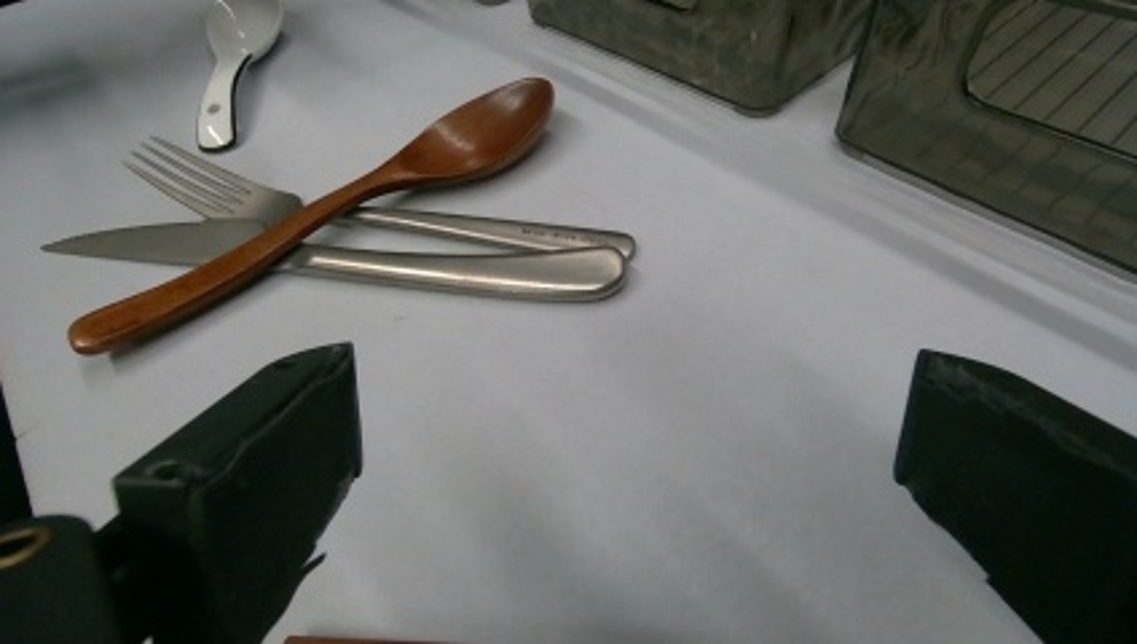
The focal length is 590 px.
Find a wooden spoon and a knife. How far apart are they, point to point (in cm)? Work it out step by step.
Wooden spoon: pixel (406, 167), depth: about 21.1 cm
Knife: pixel (333, 261), depth: about 19.6 cm
Offset in the image plane: about 4.1 cm
Depth offset = 21.1 - 19.6 = 1.5 cm
Distance = sqrt(offset in the image plane^2 + depth offset^2) = sqrt(4.1^2 + 1.5^2) = 4.4 cm
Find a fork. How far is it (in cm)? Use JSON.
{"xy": [443, 226], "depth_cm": 20.1}
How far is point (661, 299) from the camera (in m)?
0.18
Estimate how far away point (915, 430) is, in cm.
8.2
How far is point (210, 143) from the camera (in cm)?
25.8
